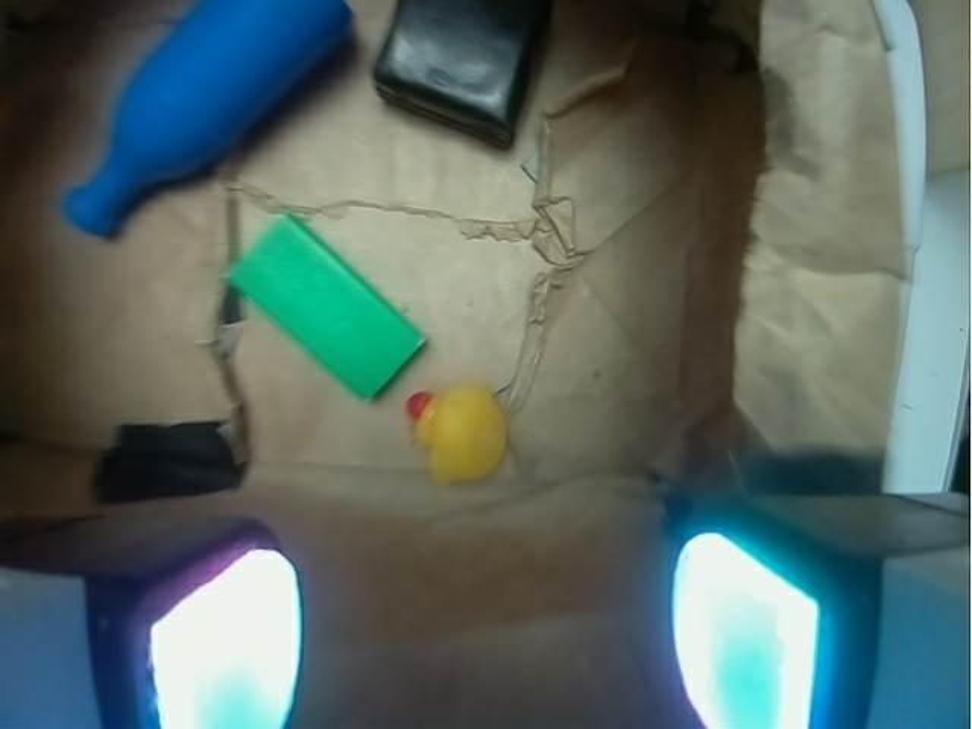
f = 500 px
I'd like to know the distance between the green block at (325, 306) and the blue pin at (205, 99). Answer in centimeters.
Around 6.9cm.
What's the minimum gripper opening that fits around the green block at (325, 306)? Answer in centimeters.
roughly 3.1cm
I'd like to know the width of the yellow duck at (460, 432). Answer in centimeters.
About 2.8cm across.
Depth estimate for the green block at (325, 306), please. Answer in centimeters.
16.2cm, roughly.
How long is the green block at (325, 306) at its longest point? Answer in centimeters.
It comes to about 6.2cm.
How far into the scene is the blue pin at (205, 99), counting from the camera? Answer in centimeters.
Approximately 13.9cm.
